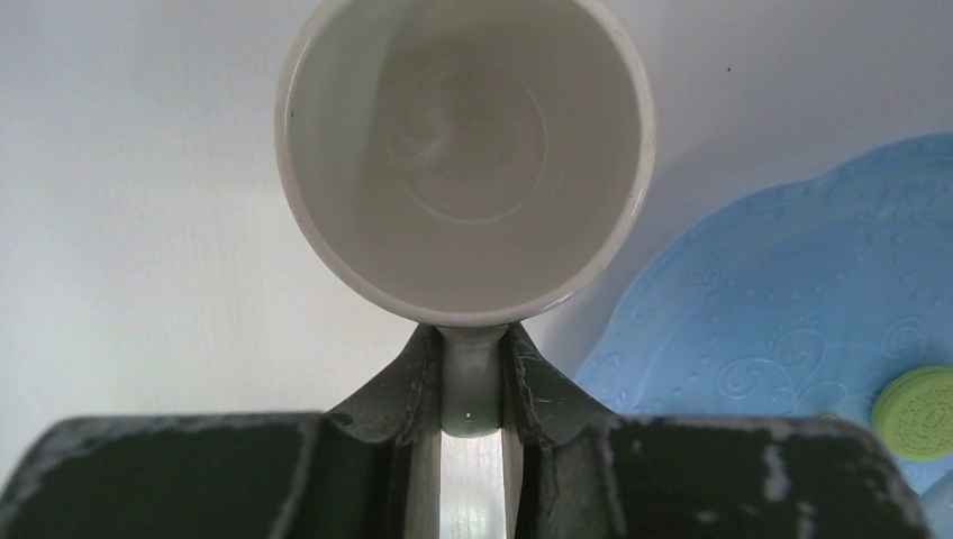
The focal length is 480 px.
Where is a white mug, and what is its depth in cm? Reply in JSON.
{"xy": [464, 117], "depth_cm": 13.2}
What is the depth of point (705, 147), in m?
0.185
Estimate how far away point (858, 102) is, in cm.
18.2
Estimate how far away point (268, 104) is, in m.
0.176
